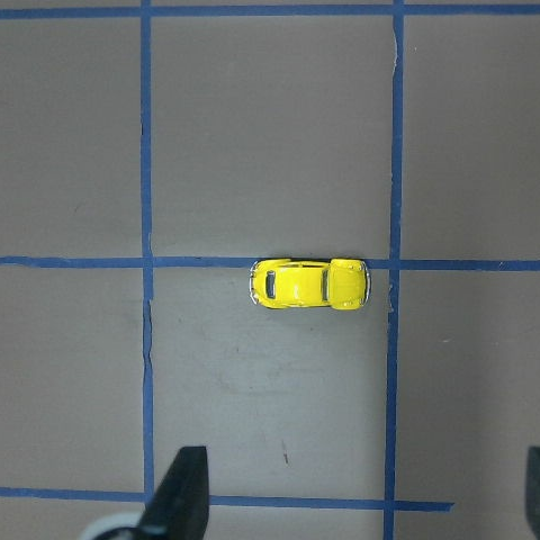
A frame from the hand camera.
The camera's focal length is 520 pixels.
- Looking at the gripper, is the yellow beetle car off to its left or its right?
= left
- The yellow beetle car relative to the end effector axis, up/down, as seen from the wrist camera? Answer in cm. Count down as positive.
= -1.4
- I need the approach-axis distance from the fingertips to the yellow beetle car. Answer in cm.
= 31.2
